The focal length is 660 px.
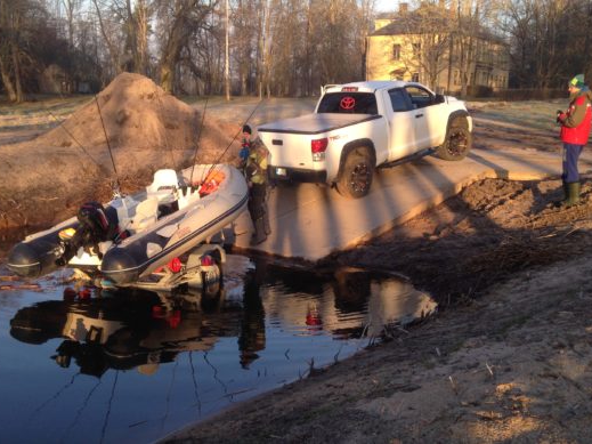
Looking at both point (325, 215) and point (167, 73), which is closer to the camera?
point (325, 215)

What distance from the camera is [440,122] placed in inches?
549

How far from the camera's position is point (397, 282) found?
9.02m

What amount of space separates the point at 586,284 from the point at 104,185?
10.7m

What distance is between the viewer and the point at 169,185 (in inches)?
386

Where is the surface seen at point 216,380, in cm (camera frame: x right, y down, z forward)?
(-76, 150, 620)

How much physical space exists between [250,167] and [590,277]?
5157 millimetres

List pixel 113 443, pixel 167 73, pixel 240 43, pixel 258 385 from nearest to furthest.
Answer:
pixel 113 443 → pixel 258 385 → pixel 167 73 → pixel 240 43

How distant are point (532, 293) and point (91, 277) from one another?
206 inches

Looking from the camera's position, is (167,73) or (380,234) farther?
(167,73)

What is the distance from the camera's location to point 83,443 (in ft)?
16.6

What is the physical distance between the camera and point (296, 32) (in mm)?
58787

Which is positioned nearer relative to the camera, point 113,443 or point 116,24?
point 113,443

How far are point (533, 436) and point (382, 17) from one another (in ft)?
261

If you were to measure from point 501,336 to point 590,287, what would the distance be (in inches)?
61.6

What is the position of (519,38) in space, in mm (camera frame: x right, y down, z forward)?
(21609, -17771, 64408)

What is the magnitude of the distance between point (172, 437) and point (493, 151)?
13.2 metres

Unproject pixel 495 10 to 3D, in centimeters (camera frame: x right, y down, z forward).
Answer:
(1692, -1791, 5642)

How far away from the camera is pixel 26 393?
5.93 metres

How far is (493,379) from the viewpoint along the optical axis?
4.54 m

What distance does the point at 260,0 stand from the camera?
188 ft

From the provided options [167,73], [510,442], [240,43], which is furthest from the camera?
[240,43]

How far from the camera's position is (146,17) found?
155 ft
